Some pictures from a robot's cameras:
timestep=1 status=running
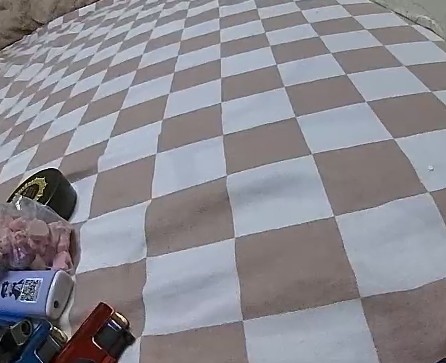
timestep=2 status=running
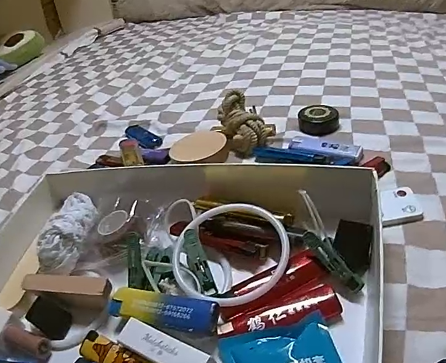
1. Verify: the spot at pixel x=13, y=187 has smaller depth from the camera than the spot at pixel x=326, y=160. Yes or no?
no
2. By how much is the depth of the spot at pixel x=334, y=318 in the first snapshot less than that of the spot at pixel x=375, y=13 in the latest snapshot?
84 centimeters
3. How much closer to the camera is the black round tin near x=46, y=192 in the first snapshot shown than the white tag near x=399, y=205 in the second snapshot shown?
10 centimeters
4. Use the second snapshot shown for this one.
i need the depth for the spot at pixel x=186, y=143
45 centimeters
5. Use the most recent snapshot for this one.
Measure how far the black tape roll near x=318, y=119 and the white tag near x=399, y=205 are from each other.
16 centimeters
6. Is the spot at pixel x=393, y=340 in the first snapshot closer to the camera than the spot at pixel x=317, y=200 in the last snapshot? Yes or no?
yes
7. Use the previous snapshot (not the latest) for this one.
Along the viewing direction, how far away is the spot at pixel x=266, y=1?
39 centimeters
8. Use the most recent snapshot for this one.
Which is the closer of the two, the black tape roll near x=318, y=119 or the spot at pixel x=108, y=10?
the black tape roll near x=318, y=119
